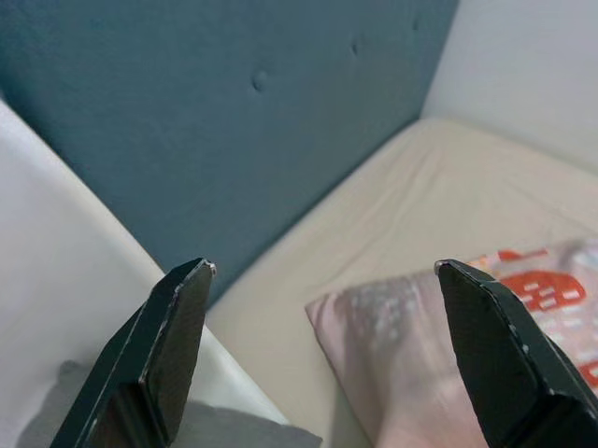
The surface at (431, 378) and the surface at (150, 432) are 31.1 cm apart.
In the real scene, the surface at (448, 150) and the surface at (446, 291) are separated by 84.4 cm, point to point.
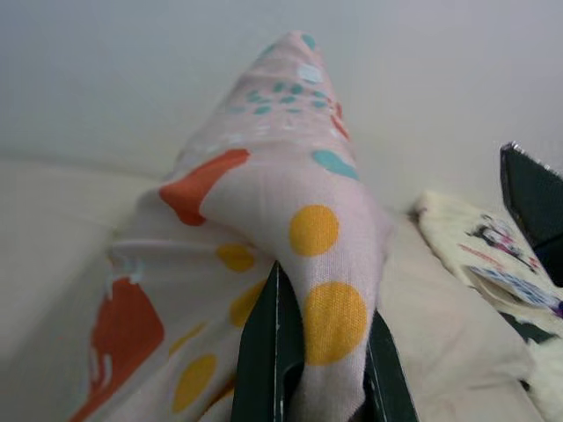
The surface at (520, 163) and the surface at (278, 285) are 13.0 cm apart.
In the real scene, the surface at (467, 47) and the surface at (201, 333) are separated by 96.2 cm, point to point.
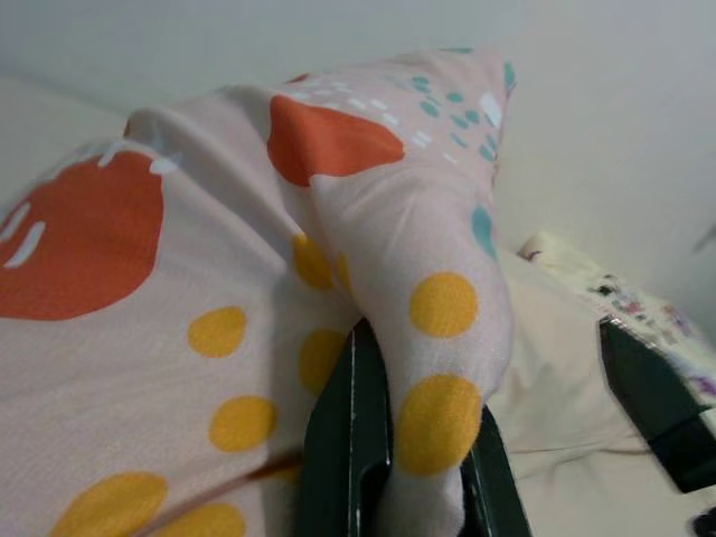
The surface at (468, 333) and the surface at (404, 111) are 12.7 cm apart.
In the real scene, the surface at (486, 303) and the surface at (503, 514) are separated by 3.2 cm, point to point.
